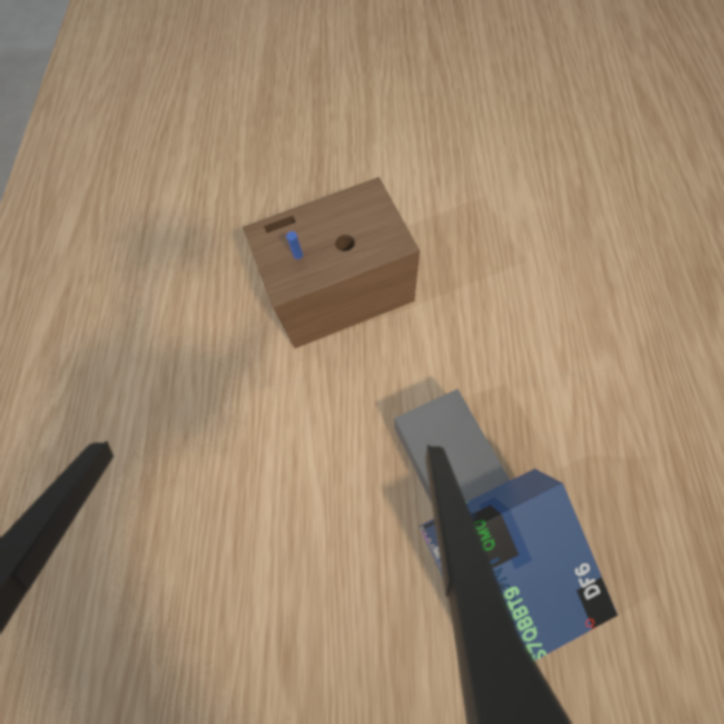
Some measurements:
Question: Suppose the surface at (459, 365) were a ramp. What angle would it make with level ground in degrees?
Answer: 0

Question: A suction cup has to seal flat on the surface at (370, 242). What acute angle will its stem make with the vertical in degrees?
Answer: 0

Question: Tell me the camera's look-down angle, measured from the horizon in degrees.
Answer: 69

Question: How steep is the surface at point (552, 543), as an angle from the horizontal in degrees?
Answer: 24

